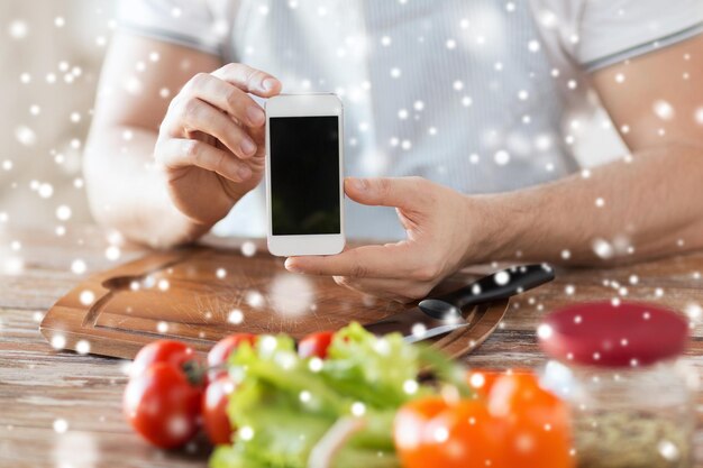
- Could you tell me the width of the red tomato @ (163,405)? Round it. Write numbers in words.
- five centimetres
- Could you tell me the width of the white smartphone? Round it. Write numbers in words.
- six centimetres
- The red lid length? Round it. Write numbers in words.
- nine centimetres
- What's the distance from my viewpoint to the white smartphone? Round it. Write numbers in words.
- one hundred four centimetres
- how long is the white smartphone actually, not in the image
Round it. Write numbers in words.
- twelve centimetres
